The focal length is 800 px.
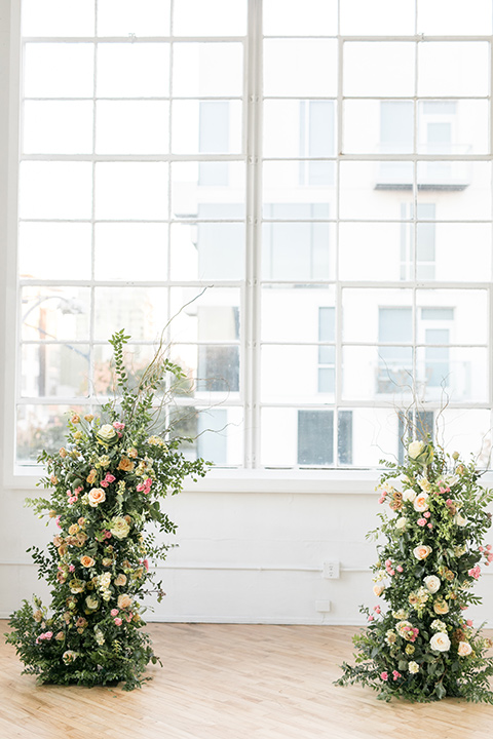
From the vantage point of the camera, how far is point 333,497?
466 centimetres

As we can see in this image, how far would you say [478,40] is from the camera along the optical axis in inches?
191

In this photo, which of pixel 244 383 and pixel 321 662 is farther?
pixel 244 383

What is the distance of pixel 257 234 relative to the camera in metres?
4.87

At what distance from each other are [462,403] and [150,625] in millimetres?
2251

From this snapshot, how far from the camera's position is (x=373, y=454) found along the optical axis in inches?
189

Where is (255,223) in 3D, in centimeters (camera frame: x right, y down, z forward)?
(5, -89, 487)

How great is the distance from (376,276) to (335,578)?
71.8 inches

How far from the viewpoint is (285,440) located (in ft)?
15.9

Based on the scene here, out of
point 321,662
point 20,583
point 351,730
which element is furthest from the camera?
point 20,583

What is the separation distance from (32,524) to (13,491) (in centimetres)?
23

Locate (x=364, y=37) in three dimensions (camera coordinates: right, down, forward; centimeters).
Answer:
(72, -203, 486)

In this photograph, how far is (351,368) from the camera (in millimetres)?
4859

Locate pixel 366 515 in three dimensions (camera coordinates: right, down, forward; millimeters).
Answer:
(697, 852, 4641)

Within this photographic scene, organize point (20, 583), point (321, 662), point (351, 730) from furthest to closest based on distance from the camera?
point (20, 583) > point (321, 662) > point (351, 730)

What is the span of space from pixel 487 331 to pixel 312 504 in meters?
1.49

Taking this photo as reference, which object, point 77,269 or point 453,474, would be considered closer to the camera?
point 453,474

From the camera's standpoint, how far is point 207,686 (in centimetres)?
354

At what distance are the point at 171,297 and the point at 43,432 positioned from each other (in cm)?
114

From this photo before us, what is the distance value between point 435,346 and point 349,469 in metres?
0.91

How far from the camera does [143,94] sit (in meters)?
4.94

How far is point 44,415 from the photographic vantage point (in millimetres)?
4879
